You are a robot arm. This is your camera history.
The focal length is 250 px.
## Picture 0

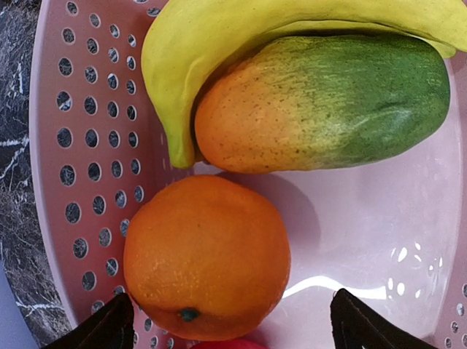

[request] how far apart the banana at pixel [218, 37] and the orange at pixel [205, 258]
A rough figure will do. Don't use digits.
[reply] seven centimetres
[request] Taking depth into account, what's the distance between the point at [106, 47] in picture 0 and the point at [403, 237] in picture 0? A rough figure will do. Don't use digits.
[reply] nineteen centimetres
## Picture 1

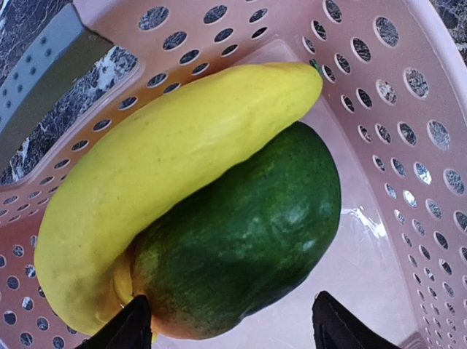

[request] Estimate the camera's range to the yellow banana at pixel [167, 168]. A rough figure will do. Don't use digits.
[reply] six centimetres
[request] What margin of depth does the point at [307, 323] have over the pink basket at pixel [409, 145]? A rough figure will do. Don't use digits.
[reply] seven centimetres
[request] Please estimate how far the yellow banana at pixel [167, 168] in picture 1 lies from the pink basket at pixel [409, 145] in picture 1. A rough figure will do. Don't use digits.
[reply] seven centimetres
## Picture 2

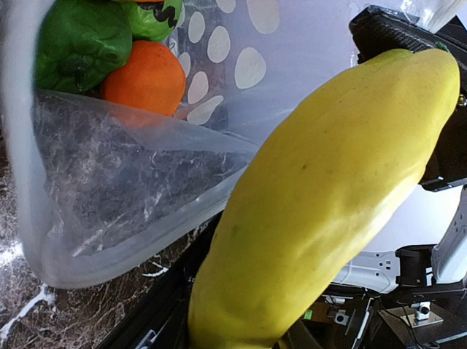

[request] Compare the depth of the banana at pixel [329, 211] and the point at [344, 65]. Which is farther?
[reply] the point at [344, 65]
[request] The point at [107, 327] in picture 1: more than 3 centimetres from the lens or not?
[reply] yes
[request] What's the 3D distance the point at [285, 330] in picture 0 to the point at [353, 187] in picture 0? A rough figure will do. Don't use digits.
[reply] ten centimetres
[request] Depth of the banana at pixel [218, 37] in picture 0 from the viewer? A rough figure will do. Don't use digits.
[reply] eight centimetres
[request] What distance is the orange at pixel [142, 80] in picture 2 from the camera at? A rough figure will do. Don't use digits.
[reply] seventeen centimetres
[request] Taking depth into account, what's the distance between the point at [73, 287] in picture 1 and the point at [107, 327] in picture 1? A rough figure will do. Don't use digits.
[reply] two centimetres
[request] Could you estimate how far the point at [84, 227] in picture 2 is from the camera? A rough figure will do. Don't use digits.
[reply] twenty centimetres
